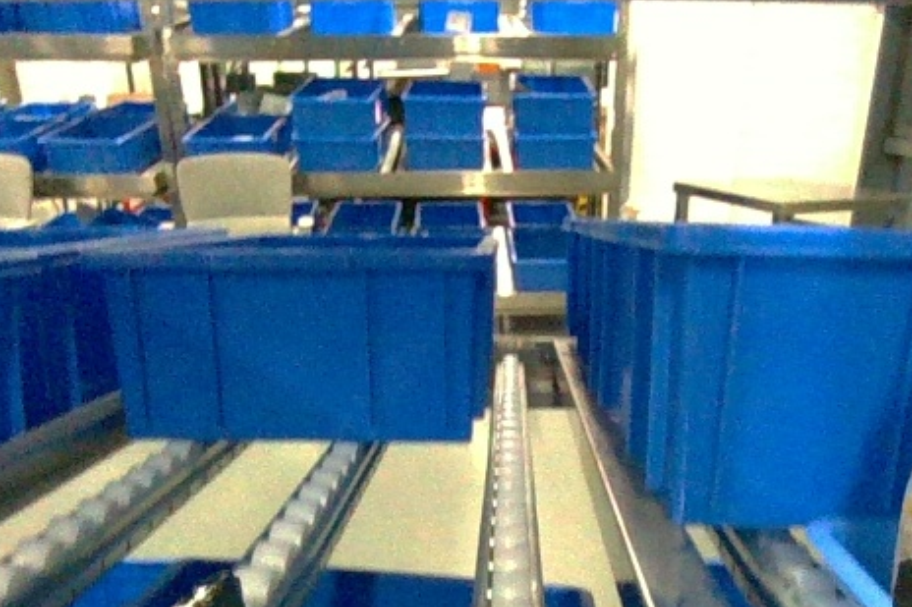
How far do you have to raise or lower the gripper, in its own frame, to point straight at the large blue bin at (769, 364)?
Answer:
down by 5.0 inches
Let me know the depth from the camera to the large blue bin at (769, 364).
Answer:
about 17.0 inches
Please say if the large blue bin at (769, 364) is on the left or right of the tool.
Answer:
right
